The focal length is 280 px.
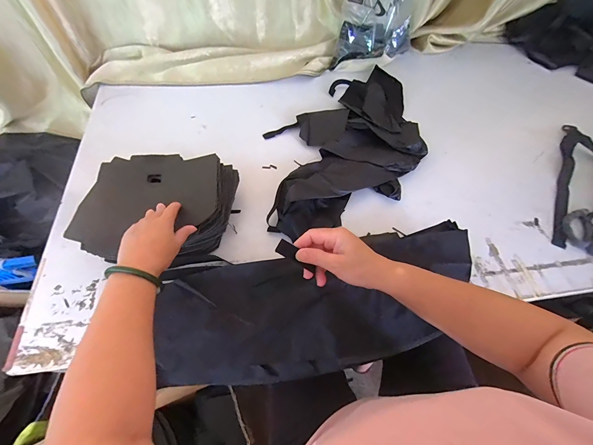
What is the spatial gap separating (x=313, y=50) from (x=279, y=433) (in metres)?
0.948

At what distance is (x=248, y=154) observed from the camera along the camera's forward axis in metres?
0.691

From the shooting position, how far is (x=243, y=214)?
0.599 metres

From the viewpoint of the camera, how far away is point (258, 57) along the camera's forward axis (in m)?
0.849

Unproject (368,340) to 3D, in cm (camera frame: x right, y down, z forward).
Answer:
(11.3, 18.8, 44.7)

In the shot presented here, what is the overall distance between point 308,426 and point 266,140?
608 millimetres

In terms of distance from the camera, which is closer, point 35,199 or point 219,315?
point 219,315

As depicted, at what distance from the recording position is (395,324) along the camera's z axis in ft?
1.488

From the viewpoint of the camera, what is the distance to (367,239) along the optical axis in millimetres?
558

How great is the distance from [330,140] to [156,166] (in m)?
0.382

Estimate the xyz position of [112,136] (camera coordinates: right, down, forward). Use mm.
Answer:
(-456, -213, 697)

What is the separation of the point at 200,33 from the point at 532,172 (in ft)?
3.161

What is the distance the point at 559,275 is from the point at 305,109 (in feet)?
2.109

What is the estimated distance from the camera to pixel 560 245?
56.6cm

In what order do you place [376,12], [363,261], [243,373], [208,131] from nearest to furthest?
1. [363,261]
2. [243,373]
3. [208,131]
4. [376,12]

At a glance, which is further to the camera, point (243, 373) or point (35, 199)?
point (35, 199)

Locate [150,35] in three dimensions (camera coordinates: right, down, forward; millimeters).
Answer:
(-423, -541, 822)

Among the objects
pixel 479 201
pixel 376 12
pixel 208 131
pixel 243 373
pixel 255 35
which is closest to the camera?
pixel 243 373

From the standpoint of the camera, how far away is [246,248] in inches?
21.80

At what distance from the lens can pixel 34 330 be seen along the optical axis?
1.554 feet

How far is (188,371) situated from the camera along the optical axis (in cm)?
44.7

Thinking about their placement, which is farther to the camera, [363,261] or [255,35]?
[255,35]

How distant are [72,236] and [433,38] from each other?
106.5 cm
